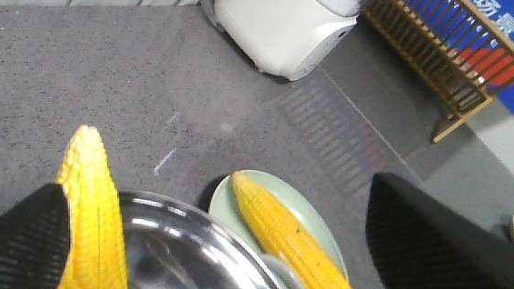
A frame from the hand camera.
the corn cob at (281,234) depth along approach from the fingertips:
11.2 inches
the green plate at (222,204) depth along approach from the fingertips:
12.4 inches
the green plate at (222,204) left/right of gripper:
right
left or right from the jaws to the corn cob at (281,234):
right
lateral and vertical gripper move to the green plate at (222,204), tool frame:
0.4 inches to the right; 8.9 inches down
